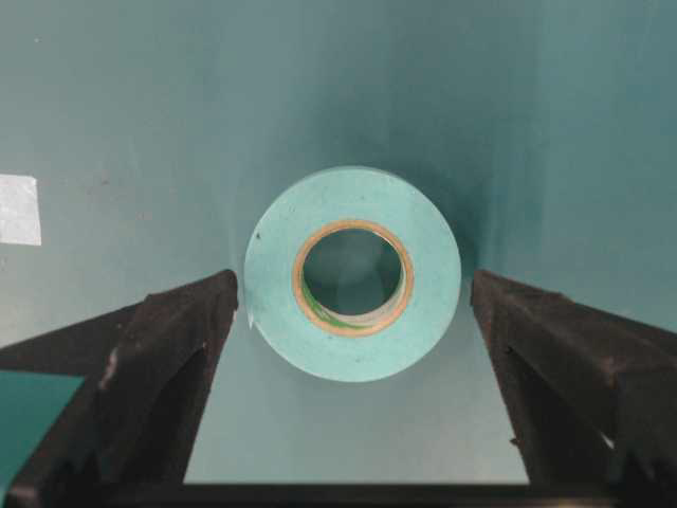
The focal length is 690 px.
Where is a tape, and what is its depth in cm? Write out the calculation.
Location: (336, 346)
Opposite edges: (270, 205), (434, 346)
Size in pixels = sqrt((434 - 270)**2 + (346 - 205)**2) = 216 px
Real size ~ 5.3 cm
Depth = focal length * real size / size in pixels = 690 * 5.3 / 216 = 16.9 cm
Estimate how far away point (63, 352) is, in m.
0.096
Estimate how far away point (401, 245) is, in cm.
16.7
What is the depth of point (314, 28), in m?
0.167
